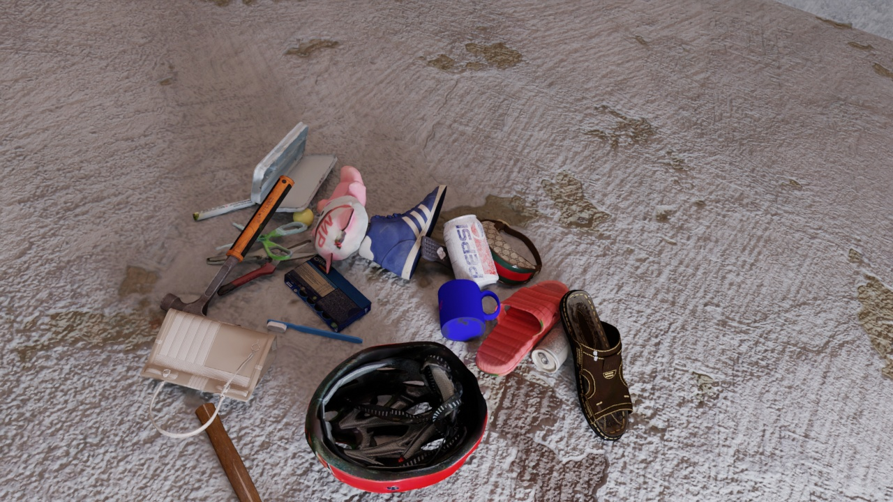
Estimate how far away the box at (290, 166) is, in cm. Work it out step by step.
Edges: (277, 211), (334, 155)
True size parallel to the image plane ≈ 16.1 cm
Apparent size = sqrt((334 - 277)^2 + (211 - 155)^2) = 80 px
Focal length ≈ 640 px
Distance = focal length * true size / apparent size = 640 * 16.1 / 80 = 128.8 cm
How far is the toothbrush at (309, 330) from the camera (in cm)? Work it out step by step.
Edges: (266, 324), (362, 340)
True size parallel to the image plane ≈ 16.7 cm
Apparent size = sqrt((362 - 266)^2 + (340 - 324)^2) = 97 px
Distance = focal length * true size / apparent size = 640 * 16.7 / 97 = 110.2 cm
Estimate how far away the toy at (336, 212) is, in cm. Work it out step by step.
Edges: (350, 165), (328, 270)
True size parallel to the image plane ≈ 20.1 cm
Apparent size = sqrt((350 - 328)^2 + (270 - 165)^2) = 107 px
Distance = focal length * true size / apparent size = 640 * 20.1 / 107 = 120.2 cm
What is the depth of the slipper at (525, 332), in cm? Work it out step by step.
Edges: (559, 281), (479, 369)
True size parallel to the image plane ≈ 21.6 cm
Apparent size = sqrt((559 - 479)^2 + (369 - 281)^2) = 119 px
Distance = focal length * true size / apparent size = 640 * 21.6 / 119 = 116.2 cm
